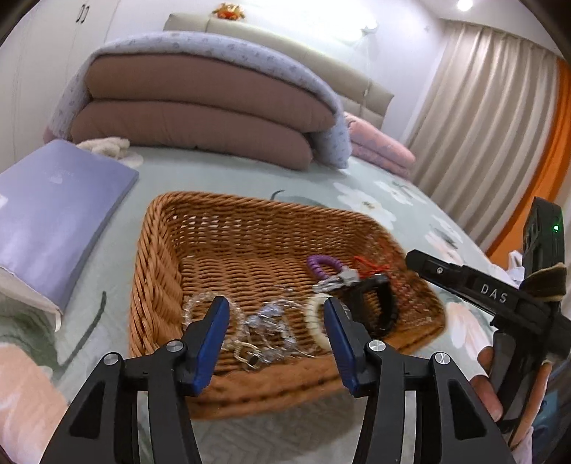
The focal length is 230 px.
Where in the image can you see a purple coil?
(321, 265)

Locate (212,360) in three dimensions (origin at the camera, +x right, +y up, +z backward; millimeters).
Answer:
(-29, -51, -77)

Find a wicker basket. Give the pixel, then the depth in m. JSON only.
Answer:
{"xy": [165, 255], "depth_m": 0.160}

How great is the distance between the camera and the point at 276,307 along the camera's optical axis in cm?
18.2

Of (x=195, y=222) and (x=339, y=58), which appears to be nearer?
(x=195, y=222)

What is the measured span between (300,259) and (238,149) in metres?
0.345

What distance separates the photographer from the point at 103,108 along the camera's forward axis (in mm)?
315

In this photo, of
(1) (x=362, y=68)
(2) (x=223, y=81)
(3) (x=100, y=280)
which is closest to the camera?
(3) (x=100, y=280)

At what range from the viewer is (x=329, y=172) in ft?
2.279

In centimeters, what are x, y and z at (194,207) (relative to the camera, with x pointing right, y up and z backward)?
(-8.6, 2.4, -20.3)

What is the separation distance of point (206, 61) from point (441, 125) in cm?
212.6

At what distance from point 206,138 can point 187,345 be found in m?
0.472

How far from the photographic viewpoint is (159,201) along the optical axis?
0.176m

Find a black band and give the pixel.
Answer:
(388, 307)

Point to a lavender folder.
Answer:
(51, 211)

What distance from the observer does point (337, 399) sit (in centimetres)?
15.2

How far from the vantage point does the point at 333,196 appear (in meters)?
0.524

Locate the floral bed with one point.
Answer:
(394,197)

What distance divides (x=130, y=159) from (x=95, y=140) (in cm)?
8.7

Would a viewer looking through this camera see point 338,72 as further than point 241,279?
Yes

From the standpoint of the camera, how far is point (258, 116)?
49.3 centimetres

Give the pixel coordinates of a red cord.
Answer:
[368, 267]

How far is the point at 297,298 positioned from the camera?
0.212 metres
